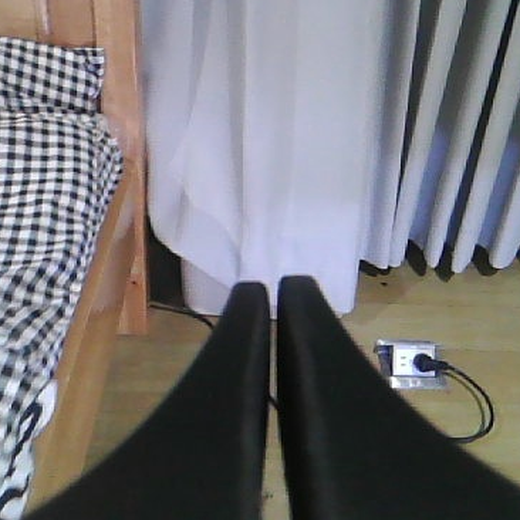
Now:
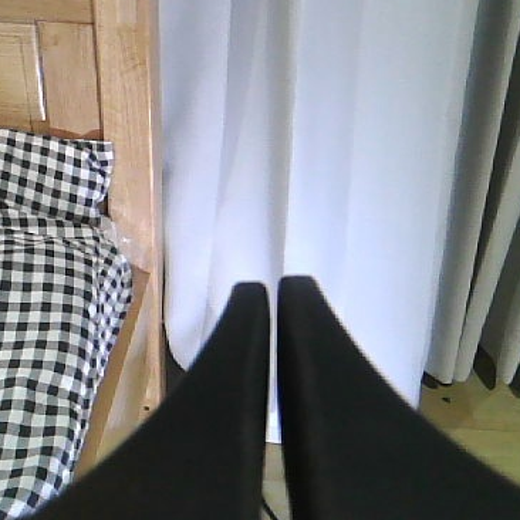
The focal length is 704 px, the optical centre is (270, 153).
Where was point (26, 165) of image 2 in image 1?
[35, 66]
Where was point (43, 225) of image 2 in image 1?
[51, 112]
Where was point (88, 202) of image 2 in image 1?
[85, 97]
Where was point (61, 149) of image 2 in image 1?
[63, 55]
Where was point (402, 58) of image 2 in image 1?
out of view
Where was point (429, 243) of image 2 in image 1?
[360, 136]
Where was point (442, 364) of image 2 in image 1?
[378, 252]
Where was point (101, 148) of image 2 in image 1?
[94, 54]
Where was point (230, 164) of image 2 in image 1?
[198, 73]
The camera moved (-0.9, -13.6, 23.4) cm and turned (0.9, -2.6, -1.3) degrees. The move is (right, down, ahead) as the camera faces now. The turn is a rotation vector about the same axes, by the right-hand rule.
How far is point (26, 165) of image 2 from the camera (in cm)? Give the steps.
Match in image 1: (35, 66)
Lens distortion: small
With the camera's turn undone = (35, 66) rotated by (-0.9, 2.6, 1.3) degrees = (72, 73)
Shift in y = 73 - 165 = -92 px
Pixels from centre = 73 - 153 = -80 px
Depth = (focal length * move down - pixels from centre * move ahead) / shift = (704 * (-13.6) - (-80) * 23.4) / (-92) = (-9574.4 - (-1872)) / (-92) = -7702.4 / (-92) = 83.7 cm
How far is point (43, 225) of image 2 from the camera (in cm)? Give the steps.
Match in image 1: (51, 112)
Lens distortion: small
With the camera's turn undone = (51, 112) rotated by (-0.9, 2.6, 1.3) degrees = (87, 119)
Shift in y = 119 - 225 = -106 px
Pixels from centre = 119 - 153 = -34 px
Depth = (focal length * move down - pixels from centre * move ahead) / shift = (704 * (-13.6) - (-34) * 23.4) / (-106) = (-9574.4 - (-795.6)) / (-106) = -8778.8 / (-106) = 82.8 cm
